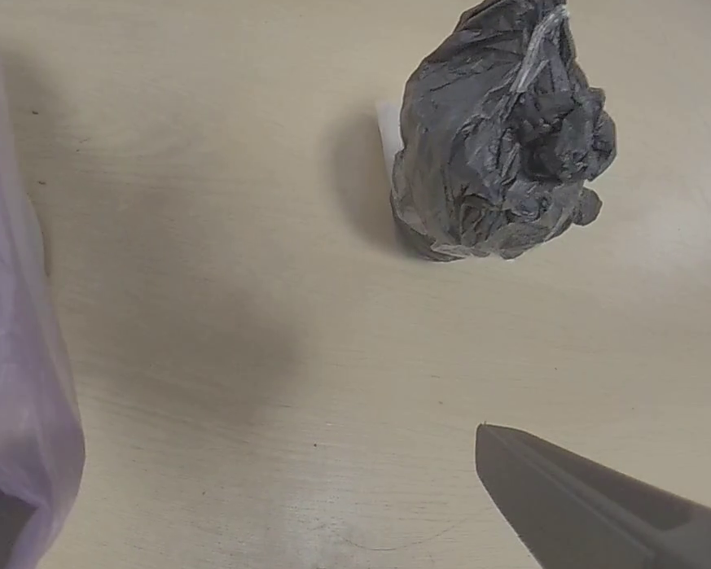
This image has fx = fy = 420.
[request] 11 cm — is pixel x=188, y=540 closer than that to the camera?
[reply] no
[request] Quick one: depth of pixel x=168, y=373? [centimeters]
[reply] 21.2 cm from the camera.
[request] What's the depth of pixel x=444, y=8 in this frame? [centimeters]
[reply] Pixel x=444, y=8 sits about 36.6 cm away.
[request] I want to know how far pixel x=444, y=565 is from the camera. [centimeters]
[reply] About 22.2 cm.
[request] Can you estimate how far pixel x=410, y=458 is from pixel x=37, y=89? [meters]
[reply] It comes to 0.353 m.
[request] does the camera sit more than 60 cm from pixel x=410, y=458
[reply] no
